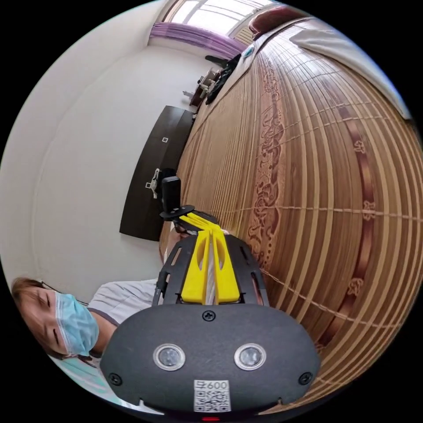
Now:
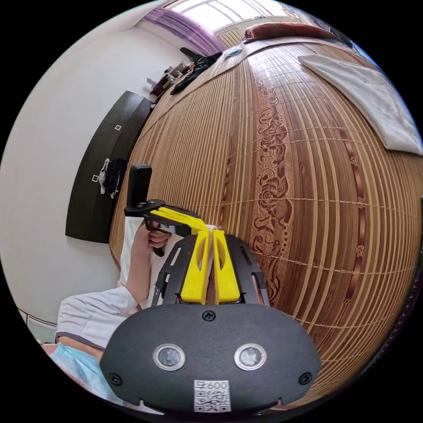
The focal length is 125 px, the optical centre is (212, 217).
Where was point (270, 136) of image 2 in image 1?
[269, 138]
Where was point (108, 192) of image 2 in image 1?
[160, 197]
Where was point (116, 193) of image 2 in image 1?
hidden
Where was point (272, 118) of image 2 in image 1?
[272, 118]
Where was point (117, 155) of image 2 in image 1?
[166, 165]
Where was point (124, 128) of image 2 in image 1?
[171, 140]
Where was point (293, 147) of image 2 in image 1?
[287, 147]
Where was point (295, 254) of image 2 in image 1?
[275, 270]
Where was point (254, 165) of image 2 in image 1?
[255, 171]
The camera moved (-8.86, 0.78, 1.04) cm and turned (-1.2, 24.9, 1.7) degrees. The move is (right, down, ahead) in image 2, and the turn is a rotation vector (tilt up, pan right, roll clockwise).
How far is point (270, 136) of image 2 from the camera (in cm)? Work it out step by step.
In image 1: (269, 138)
Lens distortion: too large to triangulate
Depth by eye ≈ 17.4 cm
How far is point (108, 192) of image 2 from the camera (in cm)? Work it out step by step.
In image 1: (160, 197)
Lens distortion: too large to triangulate
Depth by eye ≈ 102.2 cm
